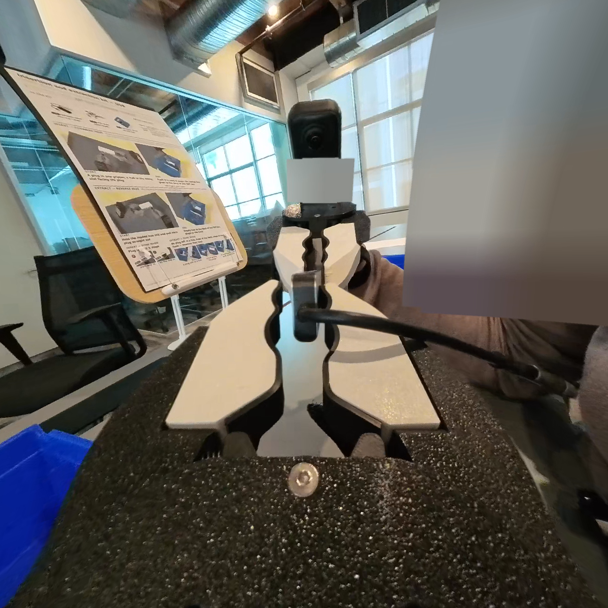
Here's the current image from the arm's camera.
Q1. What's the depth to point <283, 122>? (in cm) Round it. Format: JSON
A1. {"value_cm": 407}

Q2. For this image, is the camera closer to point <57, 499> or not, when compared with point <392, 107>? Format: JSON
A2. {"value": true}

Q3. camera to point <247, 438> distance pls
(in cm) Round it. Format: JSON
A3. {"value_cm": 6}

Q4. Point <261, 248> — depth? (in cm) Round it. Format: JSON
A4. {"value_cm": 438}

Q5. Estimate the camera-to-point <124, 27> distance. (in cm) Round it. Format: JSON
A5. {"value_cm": 223}

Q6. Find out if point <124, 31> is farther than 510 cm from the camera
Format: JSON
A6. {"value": false}

